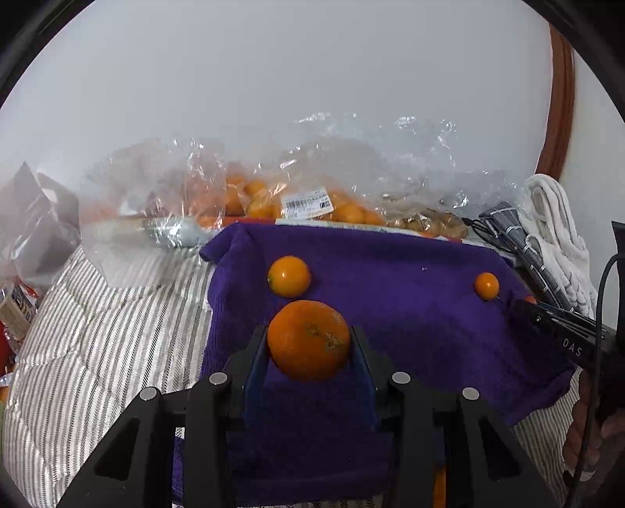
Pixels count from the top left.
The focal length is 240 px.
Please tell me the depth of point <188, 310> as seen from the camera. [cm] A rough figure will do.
approx. 18 cm
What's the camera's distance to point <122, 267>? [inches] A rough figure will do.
approx. 8 in
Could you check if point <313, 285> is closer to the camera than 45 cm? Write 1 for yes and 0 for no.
1
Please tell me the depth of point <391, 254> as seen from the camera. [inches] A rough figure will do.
approx. 10 in
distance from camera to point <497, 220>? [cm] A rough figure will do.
approx. 30 cm
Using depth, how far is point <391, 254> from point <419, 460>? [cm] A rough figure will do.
approx. 22 cm
